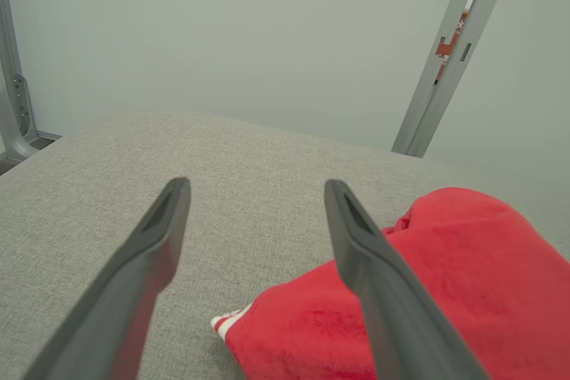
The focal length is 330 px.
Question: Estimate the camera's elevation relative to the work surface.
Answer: approx. 20.4 centimeters

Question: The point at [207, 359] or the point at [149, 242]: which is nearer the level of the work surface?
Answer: the point at [207, 359]

